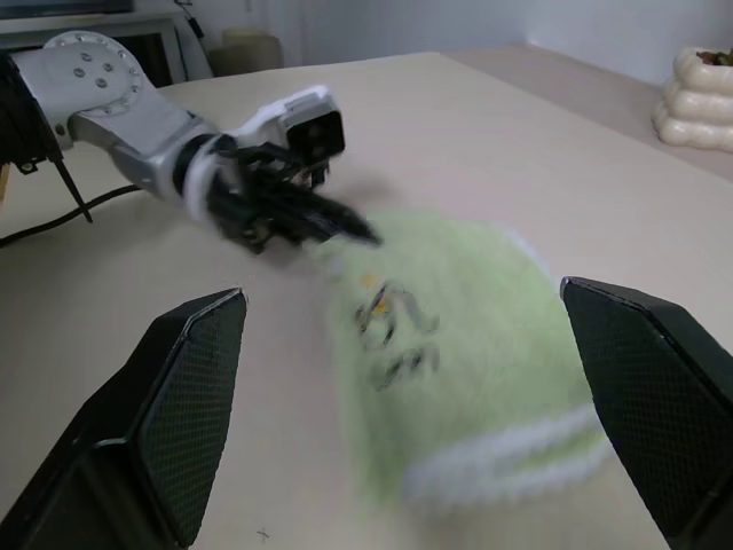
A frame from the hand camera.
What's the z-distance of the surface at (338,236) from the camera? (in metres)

About 0.256 m.

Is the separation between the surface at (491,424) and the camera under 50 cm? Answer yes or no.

Yes.

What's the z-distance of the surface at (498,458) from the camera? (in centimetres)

About 19.8 cm.

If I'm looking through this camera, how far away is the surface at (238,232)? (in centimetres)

About 27.1 cm.

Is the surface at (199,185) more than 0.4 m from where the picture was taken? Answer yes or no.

No.

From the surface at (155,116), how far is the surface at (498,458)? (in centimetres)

About 27.7 cm.

